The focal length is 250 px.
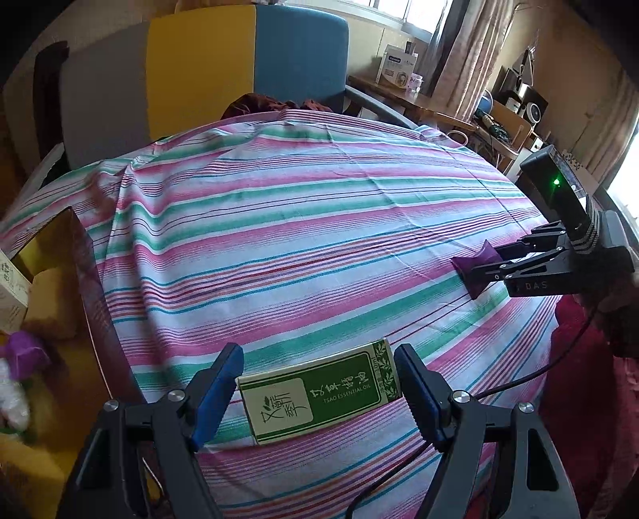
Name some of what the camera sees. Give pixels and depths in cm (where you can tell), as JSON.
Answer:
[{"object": "open carton", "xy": [52, 256]}, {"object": "small purple pouch", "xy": [471, 270], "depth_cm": 23.3}, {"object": "striped tablecloth", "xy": [304, 224], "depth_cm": 25.0}, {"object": "green box", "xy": [320, 395], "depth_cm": 9.3}]

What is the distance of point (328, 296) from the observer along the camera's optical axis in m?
0.203

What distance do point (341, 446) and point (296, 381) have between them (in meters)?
0.083

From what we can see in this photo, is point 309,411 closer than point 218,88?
Yes

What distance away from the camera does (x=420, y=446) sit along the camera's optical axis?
5.38 inches

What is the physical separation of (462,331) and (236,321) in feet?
0.668

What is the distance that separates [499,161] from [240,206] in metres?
2.243

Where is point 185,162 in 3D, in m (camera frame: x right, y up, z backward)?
(-0.190, 0.167, -0.284)

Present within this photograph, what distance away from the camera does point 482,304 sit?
0.231 metres

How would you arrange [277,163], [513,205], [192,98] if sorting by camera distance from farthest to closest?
[192,98] > [513,205] > [277,163]

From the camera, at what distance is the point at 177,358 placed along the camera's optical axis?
0.460 ft

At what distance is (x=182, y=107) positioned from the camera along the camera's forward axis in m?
0.581

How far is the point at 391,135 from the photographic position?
466mm

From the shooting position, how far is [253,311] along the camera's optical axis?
7.16 inches

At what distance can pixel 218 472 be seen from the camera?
0.358 feet

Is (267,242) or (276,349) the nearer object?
(276,349)

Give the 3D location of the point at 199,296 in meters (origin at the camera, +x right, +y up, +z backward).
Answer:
(-0.095, -0.013, -0.180)

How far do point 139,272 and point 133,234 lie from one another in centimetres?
5.4
